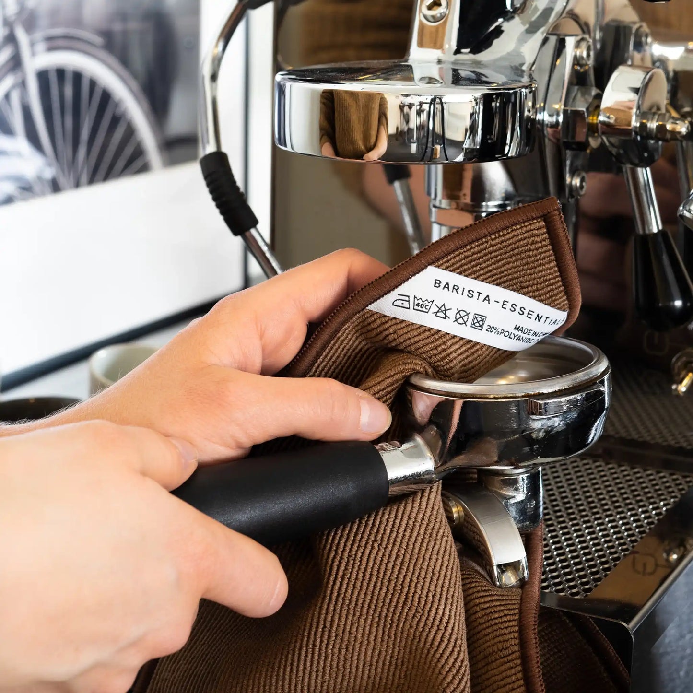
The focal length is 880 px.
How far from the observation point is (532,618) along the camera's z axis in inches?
10.6

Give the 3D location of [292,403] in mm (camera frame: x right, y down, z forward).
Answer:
(-16, 17, 260)

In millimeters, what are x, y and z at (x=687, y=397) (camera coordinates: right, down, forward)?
(171, 26, 438)

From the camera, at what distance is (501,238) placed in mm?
267

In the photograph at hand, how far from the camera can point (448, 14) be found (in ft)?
1.08

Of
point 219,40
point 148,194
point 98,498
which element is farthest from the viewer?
point 148,194

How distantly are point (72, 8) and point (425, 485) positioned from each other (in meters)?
0.67

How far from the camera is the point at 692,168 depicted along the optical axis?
1.24ft

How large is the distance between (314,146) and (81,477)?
0.50 ft

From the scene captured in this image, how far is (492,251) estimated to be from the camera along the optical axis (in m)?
0.27

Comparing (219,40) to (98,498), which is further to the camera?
(219,40)

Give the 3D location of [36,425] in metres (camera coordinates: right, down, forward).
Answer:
(-0.11, 0.03, 0.30)

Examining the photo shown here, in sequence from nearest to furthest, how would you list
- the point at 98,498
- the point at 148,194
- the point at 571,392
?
the point at 98,498, the point at 571,392, the point at 148,194

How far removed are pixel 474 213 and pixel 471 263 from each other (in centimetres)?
10

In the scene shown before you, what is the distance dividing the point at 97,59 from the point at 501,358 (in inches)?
25.7

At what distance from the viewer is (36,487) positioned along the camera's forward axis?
0.20m

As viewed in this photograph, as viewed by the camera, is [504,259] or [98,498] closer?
[98,498]

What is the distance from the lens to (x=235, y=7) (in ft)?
1.38

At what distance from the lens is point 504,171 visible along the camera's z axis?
357 mm

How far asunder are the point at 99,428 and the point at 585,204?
0.97ft

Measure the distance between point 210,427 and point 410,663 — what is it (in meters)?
0.09

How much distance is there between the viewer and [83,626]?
20cm

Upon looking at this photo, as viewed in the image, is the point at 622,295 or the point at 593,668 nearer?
the point at 593,668
